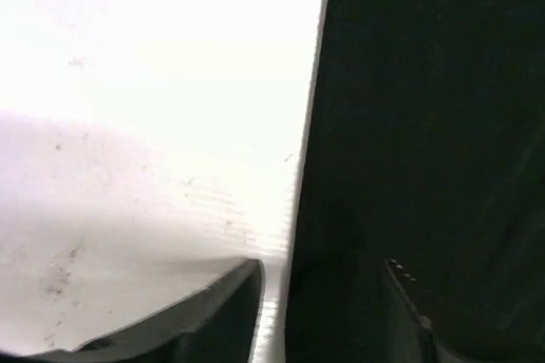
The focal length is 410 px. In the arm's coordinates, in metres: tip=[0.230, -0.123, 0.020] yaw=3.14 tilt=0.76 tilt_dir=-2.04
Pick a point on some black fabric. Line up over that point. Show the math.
Black fabric: at (491, 146)
Going straight down, the gripper lands at: (308, 262)
Error right in the image ≈ 0.085 m
Error up in the image ≈ 0.042 m
Image right, in the arm's axes = (cos(yaw), sin(yaw)) = (cos(3.14), sin(3.14)) = (-1.000, 0.002)
Image up, in the arm's axes = (-sin(yaw), cos(yaw)) = (-0.002, -1.000)
Move = error right × image right + error up × image up = 0.085 × (-1.000, 0.002) + 0.042 × (-0.002, -1.000) = (-0.085, -0.042) m
Goal = tip + move = (0.230, -0.123) + (-0.085, -0.042) = (0.145, -0.165) m
Distance to move = √((-0.085)² + (-0.042)²) = 0.095 m
Lined up before the move (within 0.02 m)? 0.095 ≥ 0.02, so no
